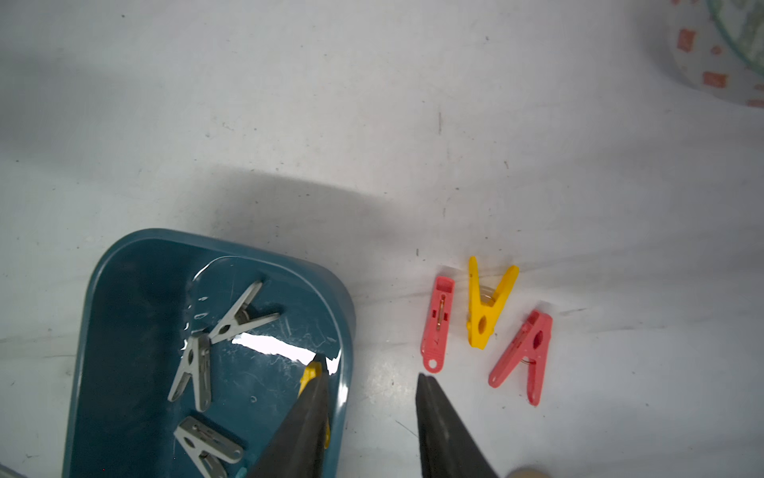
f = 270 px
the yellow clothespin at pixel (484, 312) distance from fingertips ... 10.5 cm
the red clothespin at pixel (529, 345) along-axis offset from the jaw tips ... 6.1 cm
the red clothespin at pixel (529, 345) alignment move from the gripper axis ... 9.7 cm right / 4.4 cm down
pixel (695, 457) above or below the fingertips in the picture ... below
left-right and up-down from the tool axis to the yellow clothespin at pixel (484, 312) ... 7.0 cm right / 2.9 cm down
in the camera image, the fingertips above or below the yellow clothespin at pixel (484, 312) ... below
